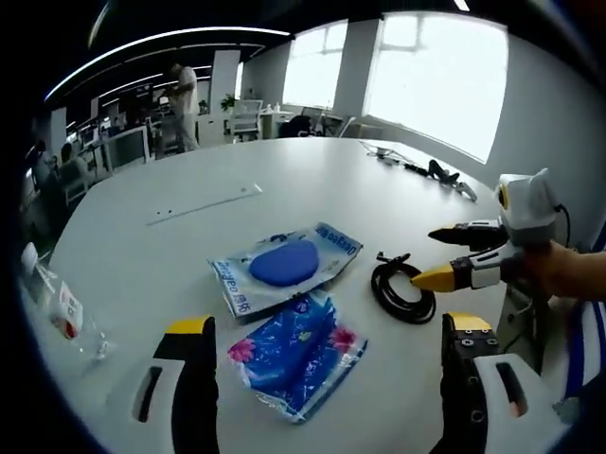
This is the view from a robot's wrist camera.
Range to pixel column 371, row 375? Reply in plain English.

I'd estimate 17.9 cm.

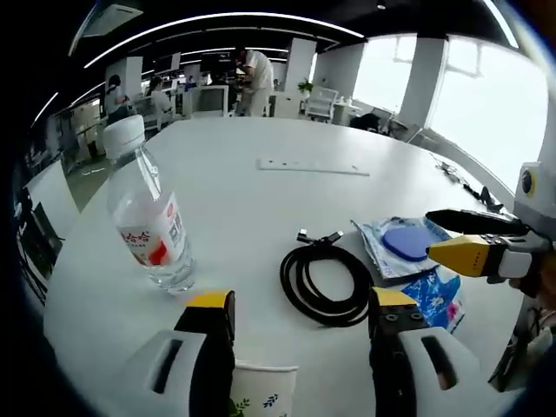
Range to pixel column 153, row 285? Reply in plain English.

I'd estimate 15.7 cm.

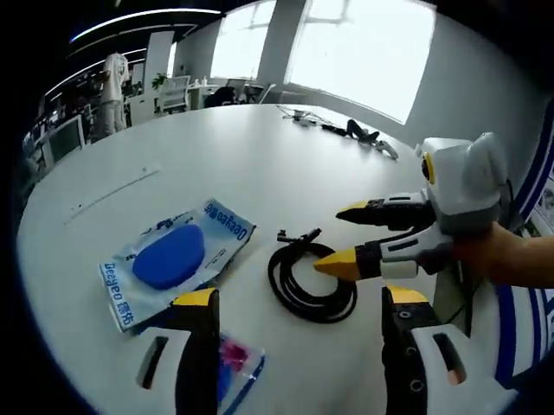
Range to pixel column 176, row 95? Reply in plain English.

I'd estimate 199.1 cm.

